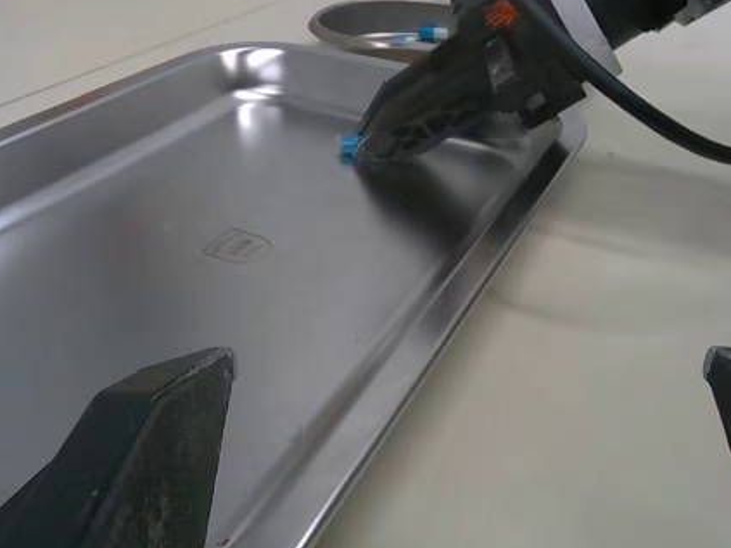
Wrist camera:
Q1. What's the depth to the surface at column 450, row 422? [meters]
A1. 0.180

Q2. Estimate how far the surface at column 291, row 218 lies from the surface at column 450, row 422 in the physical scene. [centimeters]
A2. 12.1

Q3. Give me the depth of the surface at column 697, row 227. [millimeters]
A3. 271

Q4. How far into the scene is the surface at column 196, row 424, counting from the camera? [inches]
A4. 3.3

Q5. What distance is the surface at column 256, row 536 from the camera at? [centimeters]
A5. 13.3

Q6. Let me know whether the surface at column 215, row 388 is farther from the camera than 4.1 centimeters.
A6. Yes

